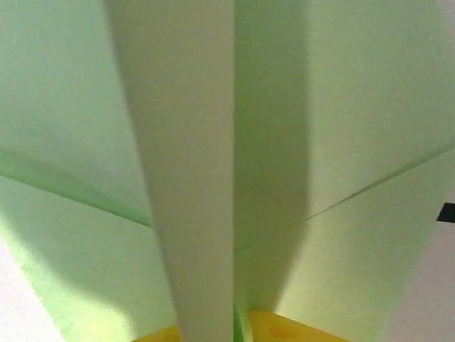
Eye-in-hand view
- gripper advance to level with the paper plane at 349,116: 0.7 cm
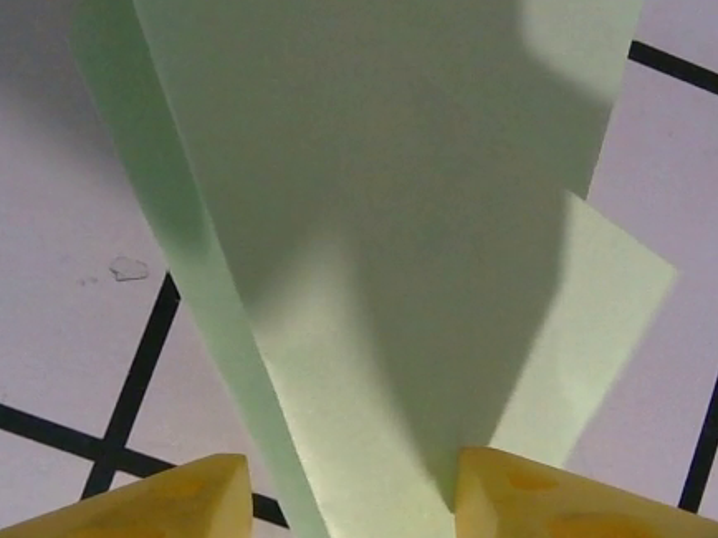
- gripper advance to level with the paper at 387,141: 4.1 cm
